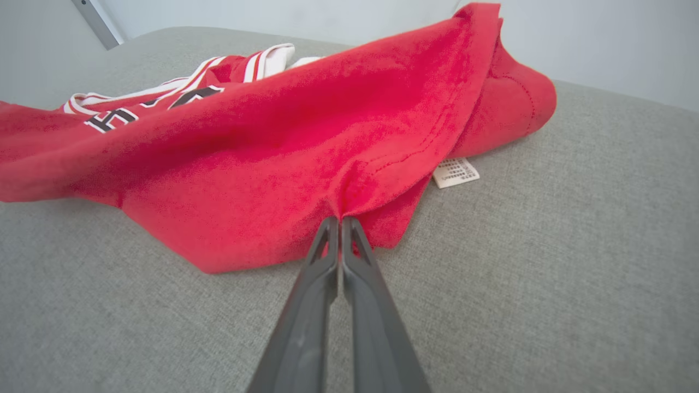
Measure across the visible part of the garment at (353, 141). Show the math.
Actual size ≈ 28.1 cm
Endpoints: (84, 198), (555, 99)
Apparent size = √((555 - 84)² + (198 - 99)²) = 481 px
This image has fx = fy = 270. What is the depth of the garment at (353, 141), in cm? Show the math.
Distance = focal length · actual size / apparent size = 270 · 28.1 / 481 = 15.8 cm
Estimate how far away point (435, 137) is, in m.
0.134
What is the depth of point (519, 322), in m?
0.104
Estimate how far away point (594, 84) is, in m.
0.336
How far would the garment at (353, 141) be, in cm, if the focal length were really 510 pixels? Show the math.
Distance = focal length · actual size / apparent size = 510 · 28.1 / 481 = 29.8 cm
